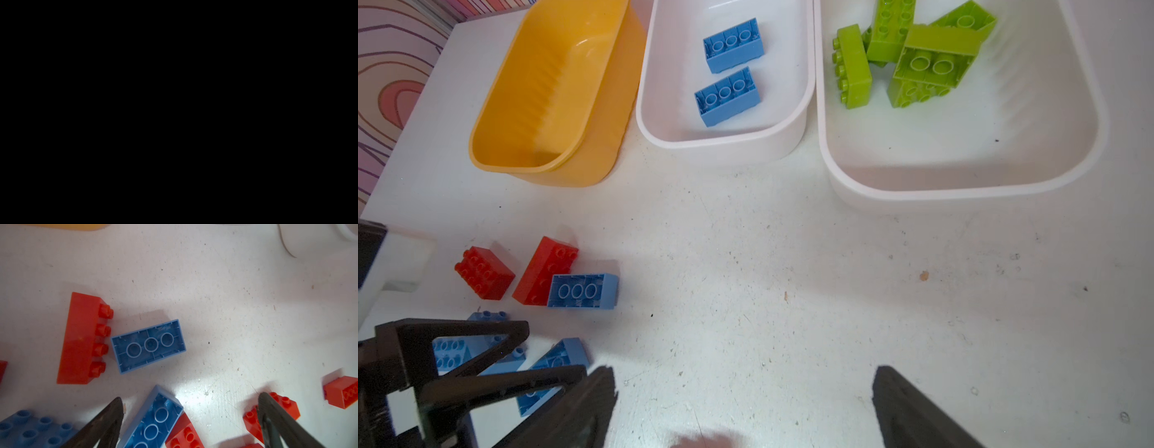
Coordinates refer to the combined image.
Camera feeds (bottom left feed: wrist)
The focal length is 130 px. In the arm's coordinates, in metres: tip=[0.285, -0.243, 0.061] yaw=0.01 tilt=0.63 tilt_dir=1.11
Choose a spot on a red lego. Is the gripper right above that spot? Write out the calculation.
Red lego: at (81, 340)
Where the gripper would land: (165, 387)
Gap right in the image ≈ -0.071 m
Gap up in the image ≈ 0.047 m
Image right, in the arm's axes = (cos(yaw), sin(yaw)) = (cos(0.01), sin(0.01)) = (1.000, 0.010)
Image up, in the arm's axes = (-sin(yaw), cos(yaw)) = (-0.010, 1.000)
Move = gap right * image right + gap up * image up = -0.071 * (1.000, 0.010) + 0.047 * (-0.010, 1.000) = (-0.071, 0.046) m
Goal = tip + move = (0.285, -0.243) + (-0.071, 0.046) = (0.214, -0.197) m
Length of the move = sqrt((-0.071)^2 + 0.046^2) = 0.085 m
Lined up (within 0.02 m)? 0.085 >= 0.02, so no
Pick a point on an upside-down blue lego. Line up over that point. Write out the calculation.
Upside-down blue lego: at (153, 424)
Where the gripper would land: (165, 387)
Gap right in the image ≈ -0.015 m
Gap up in the image ≈ -0.025 m
Image right, in the arm's axes = (cos(yaw), sin(yaw)) = (cos(0.01), sin(0.01)) = (1.000, 0.010)
Image up, in the arm's axes = (-sin(yaw), cos(yaw)) = (-0.010, 1.000)
Move = gap right * image right + gap up * image up = -0.015 * (1.000, 0.010) + (-0.025) * (-0.010, 1.000) = (-0.015, -0.025) m
Goal = tip + move = (0.285, -0.243) + (-0.015, -0.025) = (0.270, -0.268) m
Length of the move = sqrt((-0.015)^2 + (-0.025)^2) = 0.029 m
Lined up to begin with (within 0.02 m)? 0.029 >= 0.02, so no
